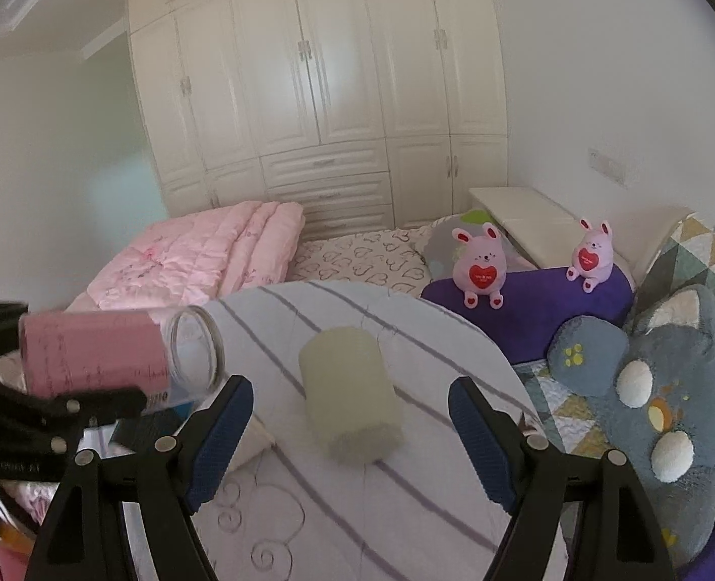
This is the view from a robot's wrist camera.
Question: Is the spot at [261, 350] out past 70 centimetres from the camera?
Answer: no

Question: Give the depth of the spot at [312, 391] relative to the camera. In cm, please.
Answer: roughly 24.1 centimetres

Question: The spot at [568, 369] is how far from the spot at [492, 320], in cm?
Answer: roughly 21.9 centimetres

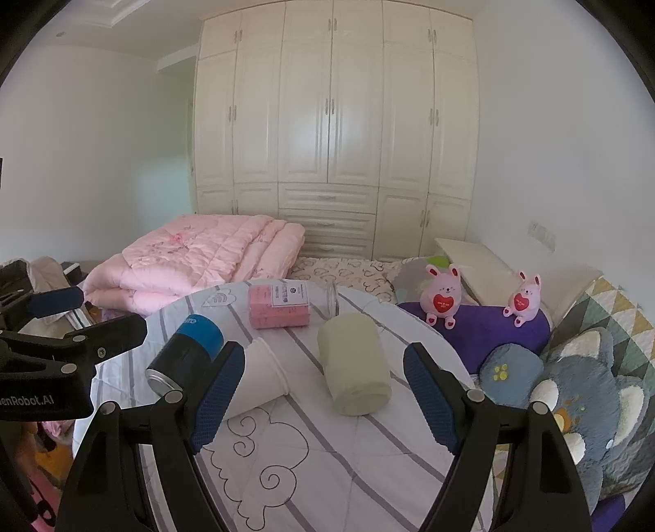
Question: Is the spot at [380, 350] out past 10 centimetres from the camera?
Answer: yes

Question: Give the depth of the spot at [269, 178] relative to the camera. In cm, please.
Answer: roughly 183.7 centimetres

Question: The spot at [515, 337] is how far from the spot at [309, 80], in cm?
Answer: roughly 197.4 centimetres

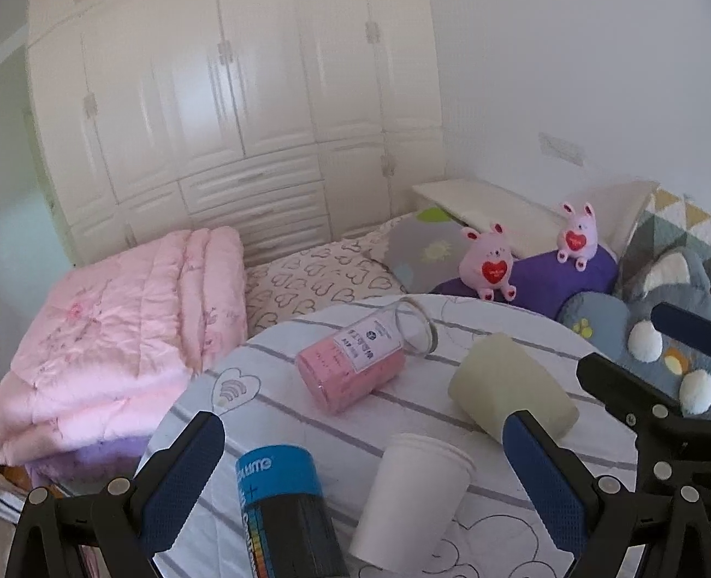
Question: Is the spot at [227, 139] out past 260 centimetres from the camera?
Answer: no

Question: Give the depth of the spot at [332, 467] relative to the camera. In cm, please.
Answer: roughly 25.6 centimetres

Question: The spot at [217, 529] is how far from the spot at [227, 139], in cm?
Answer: roughly 175.2 centimetres

